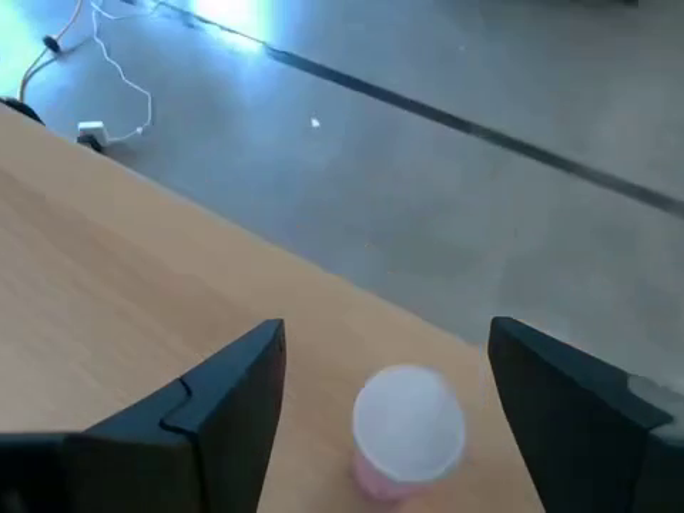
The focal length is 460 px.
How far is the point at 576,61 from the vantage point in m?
1.994

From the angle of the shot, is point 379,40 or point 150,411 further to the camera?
point 379,40

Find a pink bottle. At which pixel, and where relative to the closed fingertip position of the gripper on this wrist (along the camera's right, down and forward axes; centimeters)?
[406,426], offset (0.2, 2.0, -0.4)

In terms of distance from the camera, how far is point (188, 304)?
192mm

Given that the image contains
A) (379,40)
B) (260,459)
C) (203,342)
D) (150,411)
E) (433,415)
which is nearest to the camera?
(150,411)

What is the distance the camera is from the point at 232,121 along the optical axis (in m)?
1.703

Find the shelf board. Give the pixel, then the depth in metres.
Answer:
(56,227), 0.211 metres

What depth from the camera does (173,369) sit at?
177mm

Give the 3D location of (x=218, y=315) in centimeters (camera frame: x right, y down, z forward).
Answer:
(-5.0, 2.4, 19.0)

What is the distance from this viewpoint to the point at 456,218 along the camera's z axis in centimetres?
147.6

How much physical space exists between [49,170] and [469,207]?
1.399 meters

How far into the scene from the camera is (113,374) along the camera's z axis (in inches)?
6.88

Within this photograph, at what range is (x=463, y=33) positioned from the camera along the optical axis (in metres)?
2.075

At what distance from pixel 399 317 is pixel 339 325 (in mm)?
25

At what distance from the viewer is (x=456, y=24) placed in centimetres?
210.9

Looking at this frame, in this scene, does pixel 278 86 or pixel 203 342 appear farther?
pixel 278 86

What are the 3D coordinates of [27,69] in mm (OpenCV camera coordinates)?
(-1247, -743, 1842)

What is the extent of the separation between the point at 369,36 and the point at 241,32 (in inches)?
22.12

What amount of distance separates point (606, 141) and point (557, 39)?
26.49 inches
